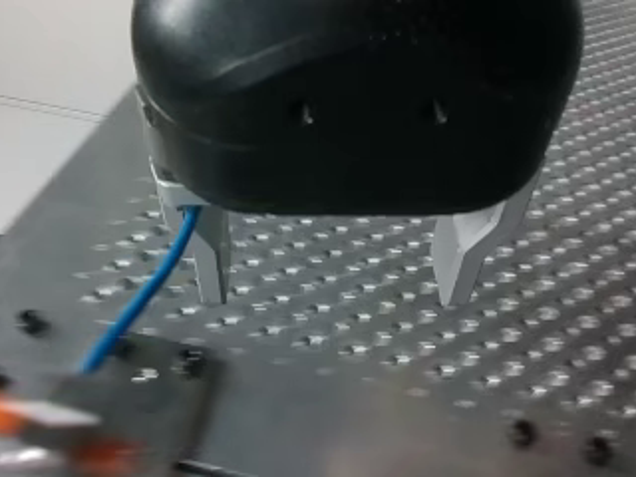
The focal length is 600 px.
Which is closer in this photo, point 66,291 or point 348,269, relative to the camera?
point 66,291

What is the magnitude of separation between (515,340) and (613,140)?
23.1 cm

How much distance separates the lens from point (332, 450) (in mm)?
233

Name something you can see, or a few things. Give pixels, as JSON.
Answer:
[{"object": "cable", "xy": [150, 289]}]

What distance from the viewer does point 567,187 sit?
15.51 inches

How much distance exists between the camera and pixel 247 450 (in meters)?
0.23

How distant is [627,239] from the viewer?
1.186 feet

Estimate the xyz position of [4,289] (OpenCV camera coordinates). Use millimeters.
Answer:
(-142, 23, 269)

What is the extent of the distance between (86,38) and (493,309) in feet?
4.67

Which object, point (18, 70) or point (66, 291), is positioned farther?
point (18, 70)

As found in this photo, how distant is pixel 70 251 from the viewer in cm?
29.3

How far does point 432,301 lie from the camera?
0.989 ft

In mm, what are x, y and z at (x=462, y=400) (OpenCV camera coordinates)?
(61, 69, 260)

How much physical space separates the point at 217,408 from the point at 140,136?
0.20 meters

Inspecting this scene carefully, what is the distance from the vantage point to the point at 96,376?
0.24m

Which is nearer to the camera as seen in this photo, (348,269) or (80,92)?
(348,269)

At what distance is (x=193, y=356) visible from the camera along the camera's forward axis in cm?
24.6

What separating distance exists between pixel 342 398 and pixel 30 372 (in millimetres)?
127
